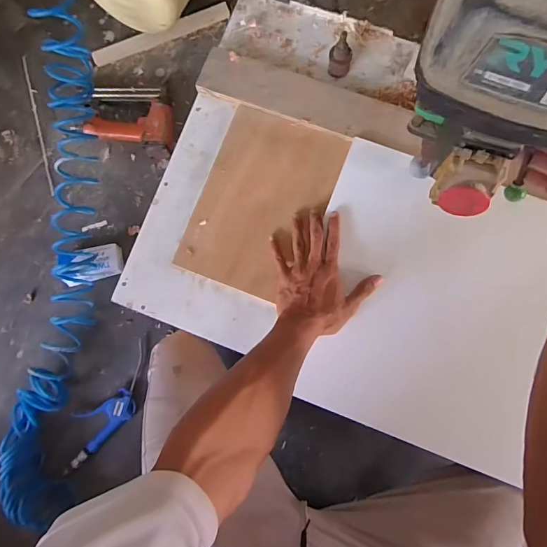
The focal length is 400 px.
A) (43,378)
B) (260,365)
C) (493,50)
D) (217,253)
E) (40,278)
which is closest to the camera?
(493,50)

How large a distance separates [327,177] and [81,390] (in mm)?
648

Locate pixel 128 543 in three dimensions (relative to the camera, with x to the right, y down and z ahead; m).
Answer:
(-0.087, 0.161, 0.238)

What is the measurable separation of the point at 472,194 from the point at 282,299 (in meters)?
0.288

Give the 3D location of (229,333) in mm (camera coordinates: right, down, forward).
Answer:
(-66, 91, 607)

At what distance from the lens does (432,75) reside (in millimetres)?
286

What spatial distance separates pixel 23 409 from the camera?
764mm

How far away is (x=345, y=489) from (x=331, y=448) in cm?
8.0

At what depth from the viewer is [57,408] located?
2.636 ft

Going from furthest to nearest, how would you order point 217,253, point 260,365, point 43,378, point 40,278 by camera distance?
1. point 40,278
2. point 43,378
3. point 217,253
4. point 260,365

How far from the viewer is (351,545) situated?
0.550 m

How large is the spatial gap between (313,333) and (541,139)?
1.020 ft

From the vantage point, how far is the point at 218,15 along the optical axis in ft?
3.026

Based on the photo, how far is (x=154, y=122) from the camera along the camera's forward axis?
824mm

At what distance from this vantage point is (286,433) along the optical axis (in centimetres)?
78.9

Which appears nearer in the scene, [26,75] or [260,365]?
[260,365]

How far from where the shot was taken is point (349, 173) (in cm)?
58.9

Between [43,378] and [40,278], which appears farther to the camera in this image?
[40,278]

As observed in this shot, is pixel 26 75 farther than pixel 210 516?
Yes

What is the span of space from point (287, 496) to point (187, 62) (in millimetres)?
881

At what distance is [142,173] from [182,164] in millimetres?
283

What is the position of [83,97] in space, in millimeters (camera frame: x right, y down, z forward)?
(-360, -333, 759)

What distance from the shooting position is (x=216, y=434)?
32.5 centimetres
